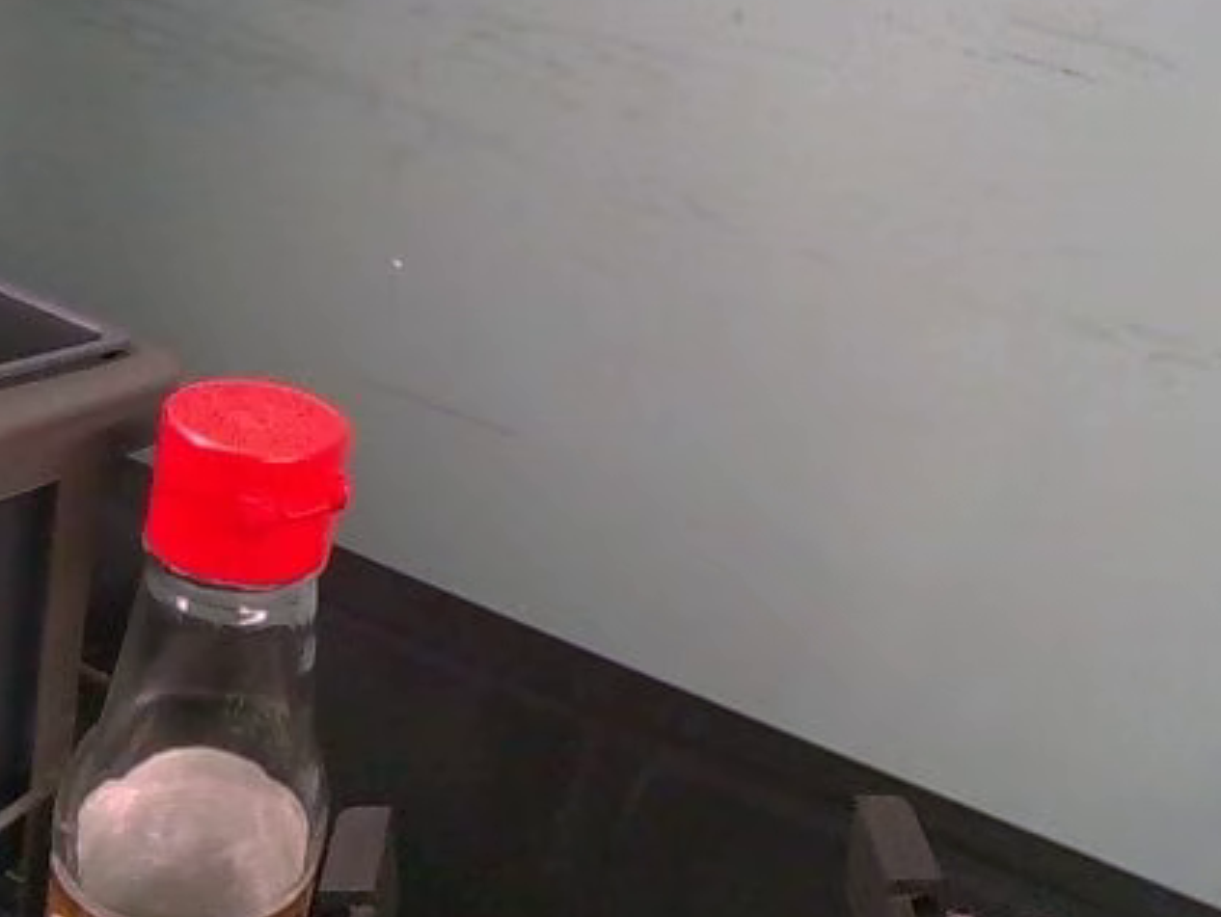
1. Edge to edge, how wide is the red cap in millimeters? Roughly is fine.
29 mm
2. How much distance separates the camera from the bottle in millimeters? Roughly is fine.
185 mm
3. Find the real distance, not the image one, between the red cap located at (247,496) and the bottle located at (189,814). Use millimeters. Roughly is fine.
58 mm
